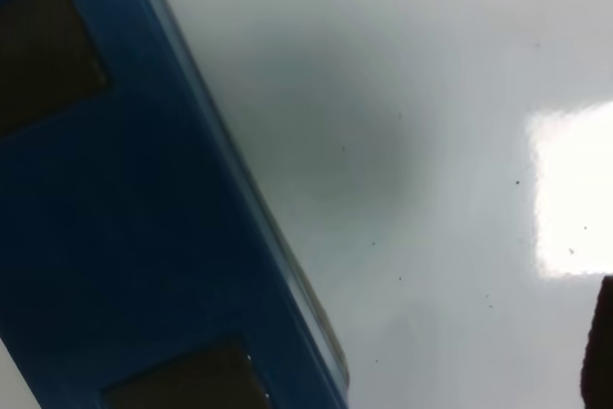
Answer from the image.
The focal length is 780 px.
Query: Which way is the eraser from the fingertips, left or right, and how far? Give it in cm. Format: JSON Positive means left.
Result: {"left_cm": 3.1}
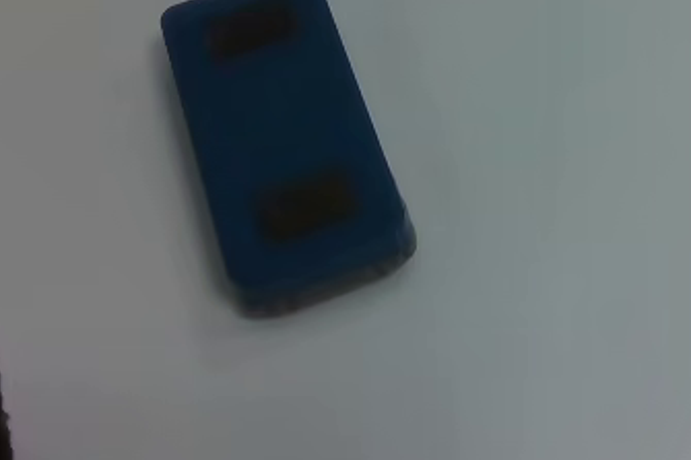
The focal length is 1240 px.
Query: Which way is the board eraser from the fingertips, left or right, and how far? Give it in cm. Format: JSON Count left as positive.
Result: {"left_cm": 6.9}
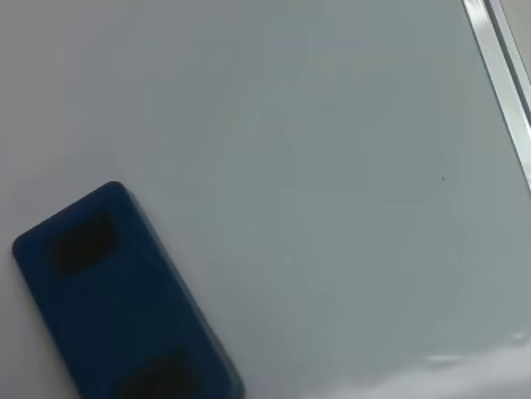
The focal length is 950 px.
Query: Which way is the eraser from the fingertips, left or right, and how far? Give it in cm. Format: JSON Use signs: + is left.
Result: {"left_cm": 10.1}
